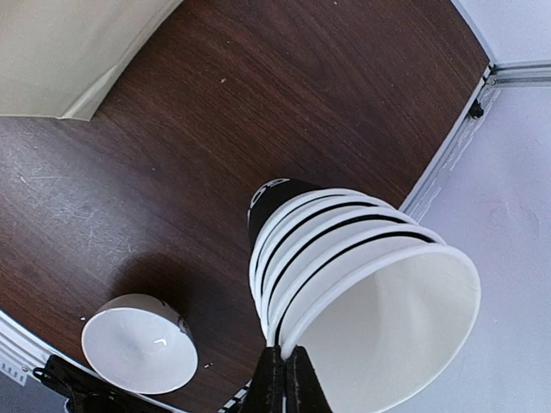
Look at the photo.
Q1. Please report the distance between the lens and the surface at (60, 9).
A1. 8.3 centimeters

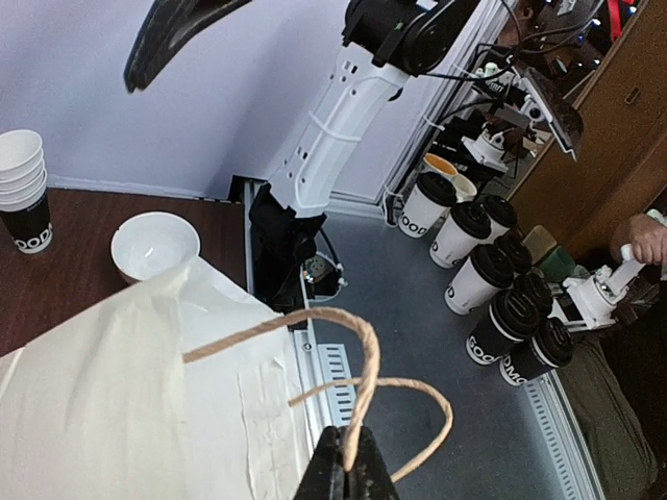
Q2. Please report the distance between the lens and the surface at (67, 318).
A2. 34.3 centimeters

